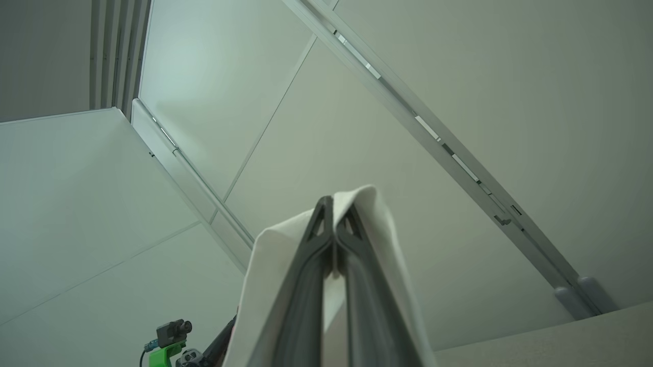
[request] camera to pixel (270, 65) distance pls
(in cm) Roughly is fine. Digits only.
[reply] 75
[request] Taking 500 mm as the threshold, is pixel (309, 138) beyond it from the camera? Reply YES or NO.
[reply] YES
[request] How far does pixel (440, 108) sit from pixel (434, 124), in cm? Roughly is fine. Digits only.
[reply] 4
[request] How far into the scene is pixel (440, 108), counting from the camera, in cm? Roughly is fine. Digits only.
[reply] 60
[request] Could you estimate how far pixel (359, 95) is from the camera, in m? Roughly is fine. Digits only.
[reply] 0.66
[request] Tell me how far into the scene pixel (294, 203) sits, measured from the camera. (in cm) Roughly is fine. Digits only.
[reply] 88
